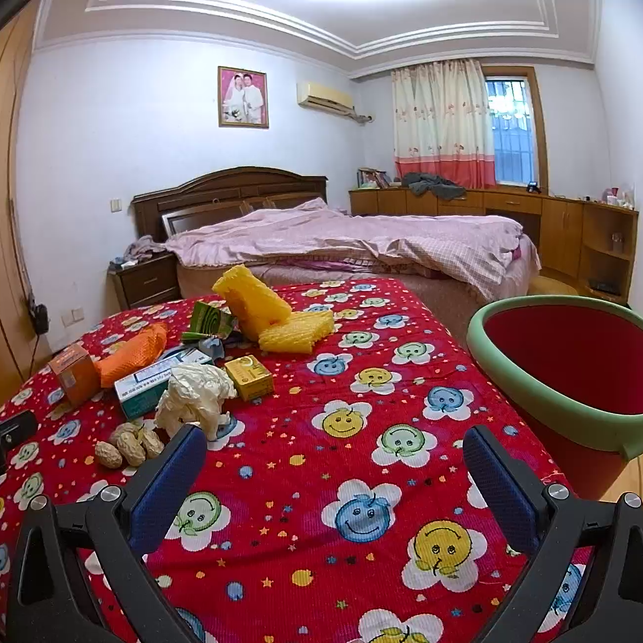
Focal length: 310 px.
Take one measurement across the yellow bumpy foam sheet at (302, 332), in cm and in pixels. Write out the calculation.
Actual size ~ 7.4 cm
Opposite edges: (260, 334), (333, 331)
Size in pixels = sqrt((333 - 260)**2 + (334 - 331)**2) = 73 px
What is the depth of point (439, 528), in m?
0.116
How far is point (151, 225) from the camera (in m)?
1.832
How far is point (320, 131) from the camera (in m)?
2.918
